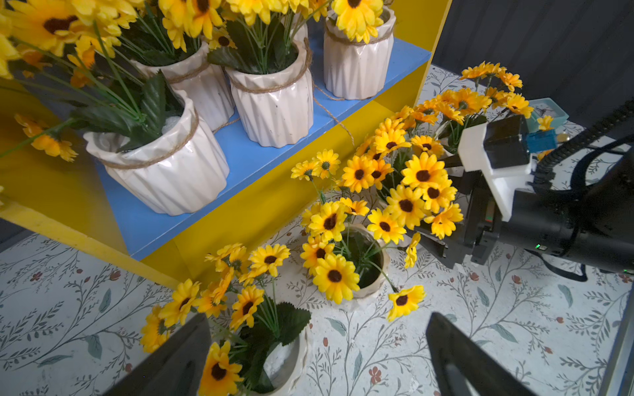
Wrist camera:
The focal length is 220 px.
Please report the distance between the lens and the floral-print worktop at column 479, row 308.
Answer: 30 cm from the camera.
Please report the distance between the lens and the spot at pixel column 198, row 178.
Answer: 20 cm from the camera.
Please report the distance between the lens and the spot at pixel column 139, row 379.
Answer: 6 cm from the camera.
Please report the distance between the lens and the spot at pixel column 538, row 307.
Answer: 29 cm from the camera.
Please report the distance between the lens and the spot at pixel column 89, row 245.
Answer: 17 cm from the camera.
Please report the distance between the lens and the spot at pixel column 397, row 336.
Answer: 28 cm from the camera.
